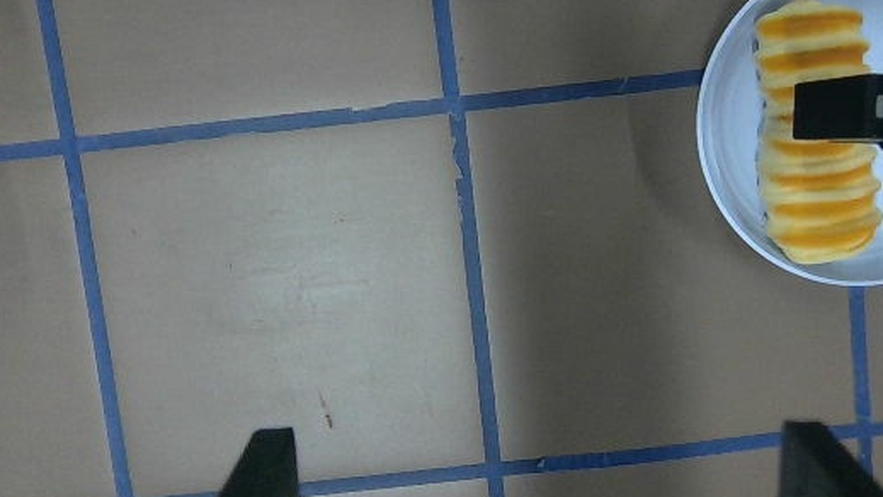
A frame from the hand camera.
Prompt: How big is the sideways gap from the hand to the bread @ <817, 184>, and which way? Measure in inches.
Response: Right 7.3 inches.

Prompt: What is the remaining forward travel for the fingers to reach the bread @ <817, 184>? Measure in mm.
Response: Approximately 294 millimetres.

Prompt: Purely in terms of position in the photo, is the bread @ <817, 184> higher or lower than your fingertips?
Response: Higher.

